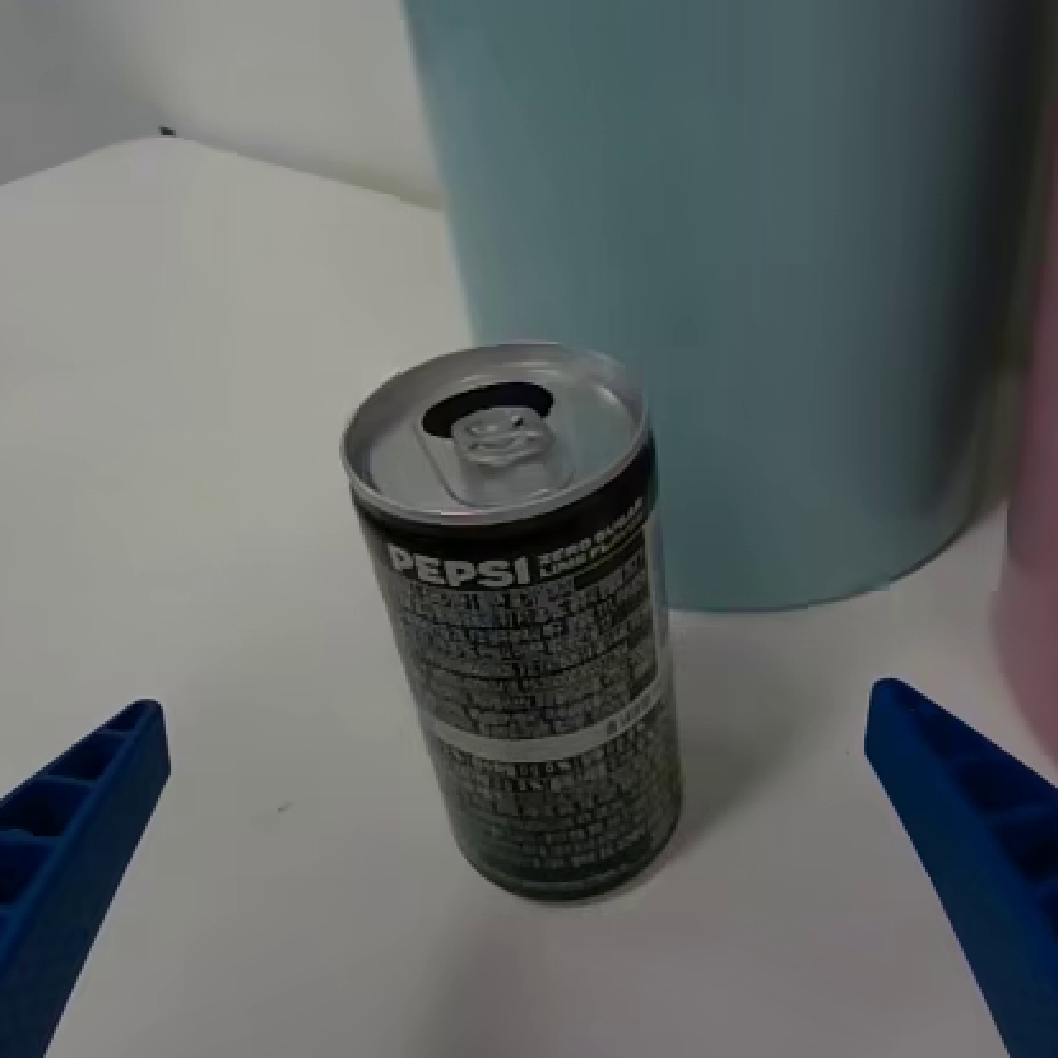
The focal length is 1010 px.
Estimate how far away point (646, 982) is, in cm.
18.7
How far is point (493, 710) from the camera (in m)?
0.171
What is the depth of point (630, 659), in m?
0.172
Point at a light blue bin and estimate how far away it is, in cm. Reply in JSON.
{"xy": [727, 72], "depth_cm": 18.5}
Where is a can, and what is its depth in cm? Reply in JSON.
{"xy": [523, 620], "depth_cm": 15.8}
